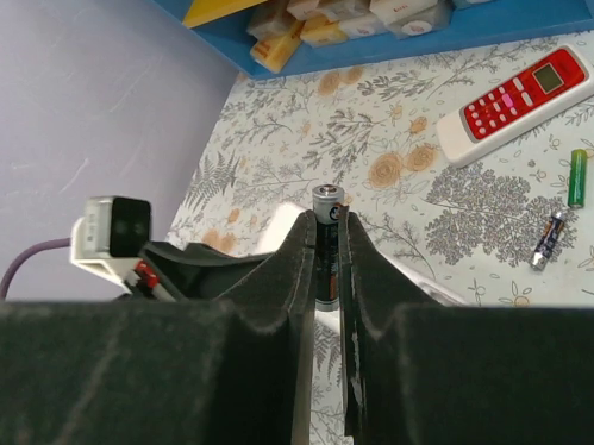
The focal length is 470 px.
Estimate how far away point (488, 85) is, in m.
0.43
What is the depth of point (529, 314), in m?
0.03
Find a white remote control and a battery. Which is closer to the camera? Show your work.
White remote control: at (554, 85), depth ~ 36.6 cm
Battery: at (577, 176), depth ~ 32.8 cm
Comparison: 32.8 < 36.6
Closer: battery
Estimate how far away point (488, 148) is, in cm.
38.8
